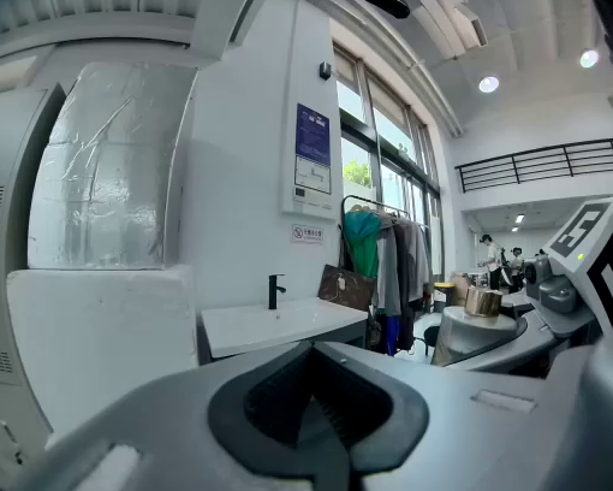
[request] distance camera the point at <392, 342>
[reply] 123 centimetres
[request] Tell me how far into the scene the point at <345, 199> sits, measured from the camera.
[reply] 132 centimetres
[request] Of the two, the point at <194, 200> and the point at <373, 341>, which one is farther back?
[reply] The point at <373, 341>
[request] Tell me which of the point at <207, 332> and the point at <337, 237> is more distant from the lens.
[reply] The point at <337, 237>
